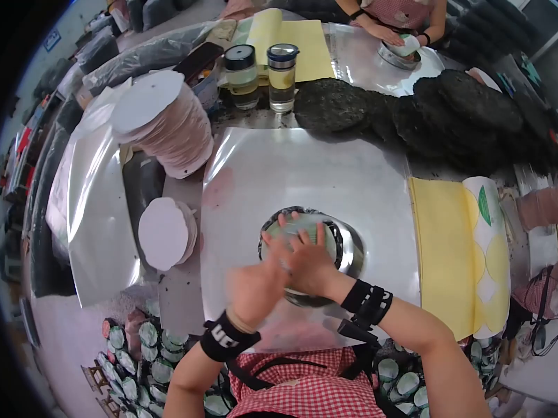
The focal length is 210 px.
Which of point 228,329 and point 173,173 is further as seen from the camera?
point 173,173

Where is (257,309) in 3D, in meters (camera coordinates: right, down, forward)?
(-0.036, 0.144, 0.286)

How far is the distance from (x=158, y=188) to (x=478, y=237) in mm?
903

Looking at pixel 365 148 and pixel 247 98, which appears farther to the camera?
pixel 247 98

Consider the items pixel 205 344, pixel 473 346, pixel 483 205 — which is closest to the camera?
pixel 205 344

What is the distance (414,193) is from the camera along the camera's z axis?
458 mm

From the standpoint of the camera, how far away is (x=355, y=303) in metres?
0.308

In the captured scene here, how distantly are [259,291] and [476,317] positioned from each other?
0.622 m

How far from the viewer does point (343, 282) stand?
0.334 meters

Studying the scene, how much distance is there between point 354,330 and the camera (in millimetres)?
309

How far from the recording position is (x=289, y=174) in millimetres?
496

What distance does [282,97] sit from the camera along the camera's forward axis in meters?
0.518

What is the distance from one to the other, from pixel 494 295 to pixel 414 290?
271mm

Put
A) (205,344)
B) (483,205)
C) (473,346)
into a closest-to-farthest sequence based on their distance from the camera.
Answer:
1. (205,344)
2. (483,205)
3. (473,346)

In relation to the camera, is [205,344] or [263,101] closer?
[205,344]

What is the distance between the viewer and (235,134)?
0.525 metres

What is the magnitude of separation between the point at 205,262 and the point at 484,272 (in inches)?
29.09

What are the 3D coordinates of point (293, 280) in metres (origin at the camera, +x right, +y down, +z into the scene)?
(0.024, 0.133, 0.384)

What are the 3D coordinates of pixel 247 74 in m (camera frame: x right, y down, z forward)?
(-0.086, -0.310, 0.425)

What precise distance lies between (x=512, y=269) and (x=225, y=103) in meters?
1.137

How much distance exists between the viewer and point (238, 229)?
0.479m

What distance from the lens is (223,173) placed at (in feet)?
1.649

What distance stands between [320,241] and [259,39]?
2.269 feet
